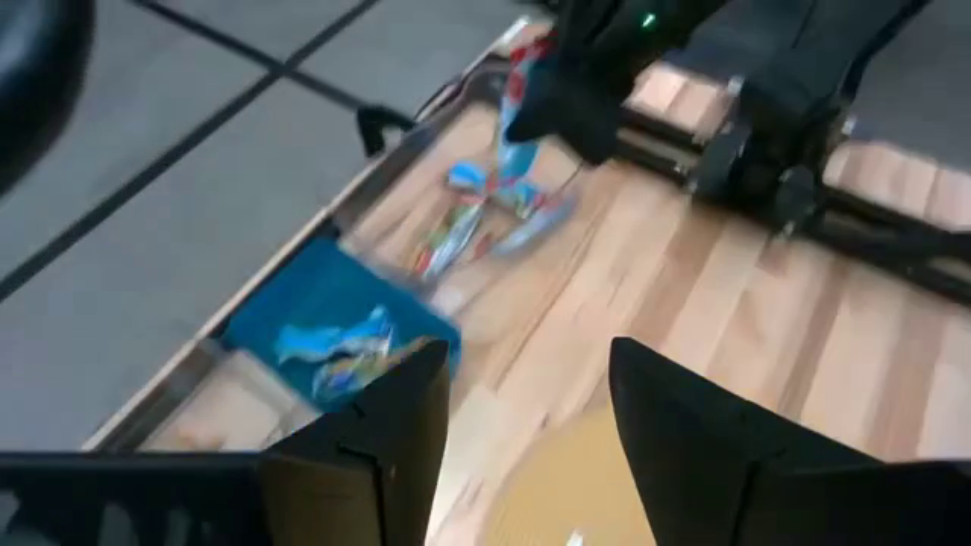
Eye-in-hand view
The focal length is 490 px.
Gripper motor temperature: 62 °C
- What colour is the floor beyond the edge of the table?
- The floor is grey.
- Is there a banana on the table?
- No, there is no banana in view.
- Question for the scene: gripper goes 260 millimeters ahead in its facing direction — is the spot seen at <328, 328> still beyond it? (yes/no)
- yes
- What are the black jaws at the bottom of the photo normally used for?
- Gripping and picking up objects
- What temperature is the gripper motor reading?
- 62 °C
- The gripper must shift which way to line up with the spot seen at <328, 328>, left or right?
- The answer is left.
